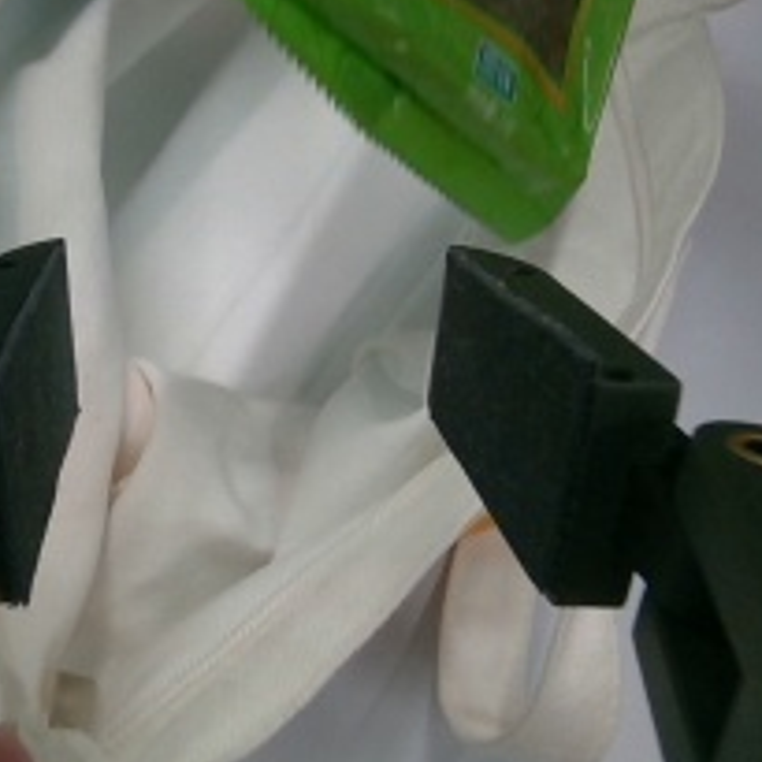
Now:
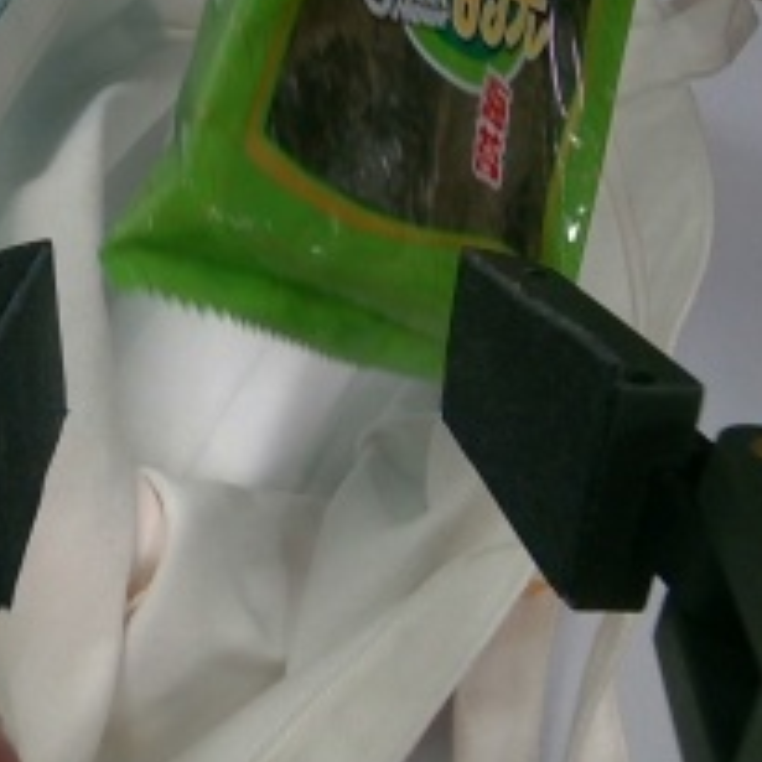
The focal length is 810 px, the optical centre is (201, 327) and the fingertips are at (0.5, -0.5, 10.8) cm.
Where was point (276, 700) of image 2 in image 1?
[259, 582]
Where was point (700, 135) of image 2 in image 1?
[712, 61]
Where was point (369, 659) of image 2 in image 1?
[354, 542]
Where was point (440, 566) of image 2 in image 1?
[430, 462]
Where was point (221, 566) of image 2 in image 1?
[211, 458]
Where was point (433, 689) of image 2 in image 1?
[410, 567]
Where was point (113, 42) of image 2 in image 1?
out of view
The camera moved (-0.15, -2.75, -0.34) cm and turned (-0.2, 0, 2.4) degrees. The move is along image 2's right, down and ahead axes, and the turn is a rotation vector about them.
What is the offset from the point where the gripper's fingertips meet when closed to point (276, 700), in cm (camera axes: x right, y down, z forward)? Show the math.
Same point in image 1: (259, 582)
Lens distortion: small
Without the rotation = (259, 582) rotated by (0.2, 0, -2.4) degrees = (269, 576)
Disparity in y = 576 - 700 = -124 px
Pixels from centre = 576 - 327 = 249 px
Depth = (focal length × move down - pixels from centre × move ahead) / disparity = (810 × (-2.75) - 249 × (-0.34)) / (-124) = (-2227.5 - (-84.66)) / (-124) = -2142.84 / (-124) = 17.3 cm
Right of the camera = (x - centre x) × depth / focal length = (276 - 201) × 17.3 / 810 = 1.6 cm
Down from the camera = (y - centre y) × depth / focal length = (700 - 327) × 17.3 / 810 = 8.0 cm
From the fingertips = (right, down, depth) - fingertips = (1.6, 8.0, 17.3) - (0.5, -0.5, 10.8) = (1.1, 8.5, 6.5) cm
Would the fingertips close on that exact spot? no
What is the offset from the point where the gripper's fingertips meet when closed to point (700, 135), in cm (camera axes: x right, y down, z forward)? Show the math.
Same point in image 1: (712, 61)
Lens distortion: small
Without the rotation = (712, 61) rotated by (0.2, 0, -2.4) degrees = (701, 37)
Disparity in y = 37 - 135 = -98 px
Pixels from centre = 37 - 327 = -290 px
Depth = (focal length × move down - pixels from centre × move ahead) / disparity = (810 × (-2.75) - (-290) × (-0.34)) / (-98) = (-2227.5 - 98.6) / (-98) = -2326.1 / (-98) = 23.7 cm
Right of the camera = (x - centre x) × depth / focal length = (700 - 201) × 23.7 / 810 = 14.6 cm
Down from the camera = (y - centre y) × depth / focal length = (135 - 327) × 23.7 / 810 = -5.6 cm
From the fingertips = (right, down, depth) - fingertips = (14.6, -5.6, 23.7) - (0.5, -0.5, 10.8) = (14.1, -5.1, 12.9) cm
Would the fingertips close on that exact spot? no
